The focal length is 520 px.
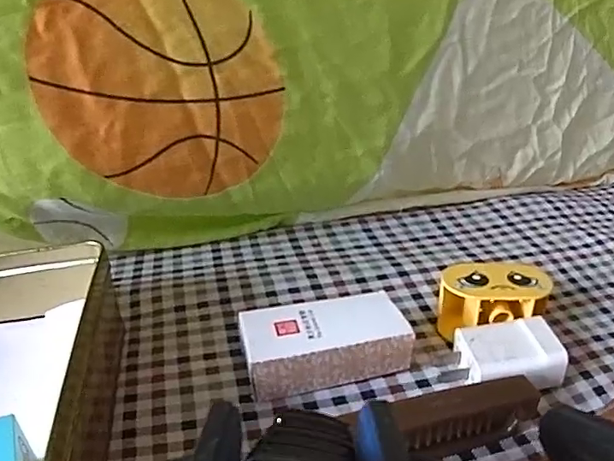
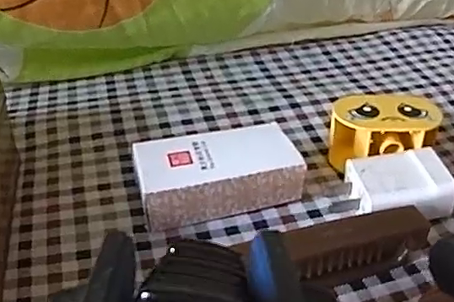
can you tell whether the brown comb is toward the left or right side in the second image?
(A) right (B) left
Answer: A
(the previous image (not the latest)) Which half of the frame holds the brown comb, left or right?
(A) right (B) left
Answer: A
